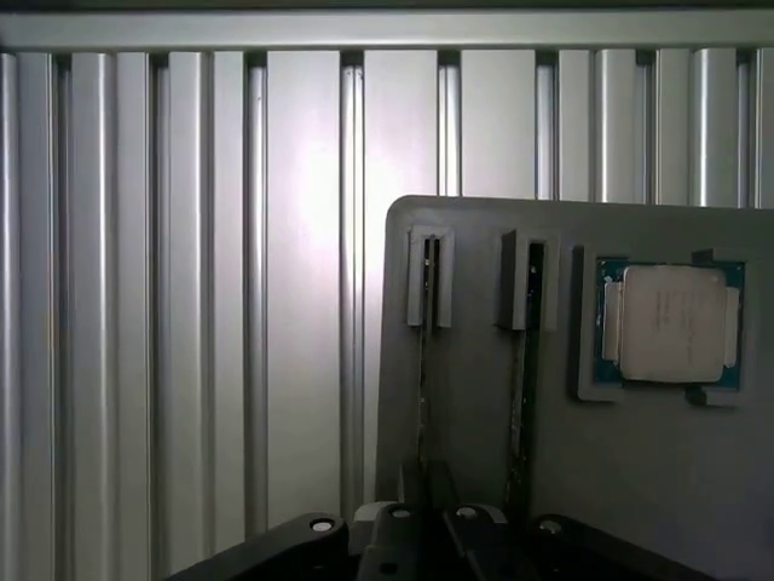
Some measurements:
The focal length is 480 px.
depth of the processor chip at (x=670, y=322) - 17.1 cm
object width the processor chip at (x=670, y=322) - 5.2 cm
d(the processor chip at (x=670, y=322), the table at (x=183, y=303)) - 18.8 cm
